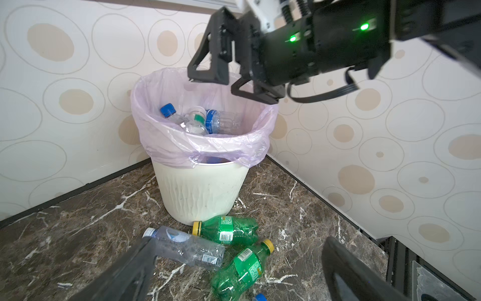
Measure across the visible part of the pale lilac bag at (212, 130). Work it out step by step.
Actual size ~ 23.4 cm
Edges: (131, 99), (266, 152)
Size in pixels = sqrt((266 - 131)**2 + (152 - 99)**2) = 145 px
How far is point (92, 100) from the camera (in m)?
0.399
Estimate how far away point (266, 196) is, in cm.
56.3
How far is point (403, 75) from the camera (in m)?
0.411
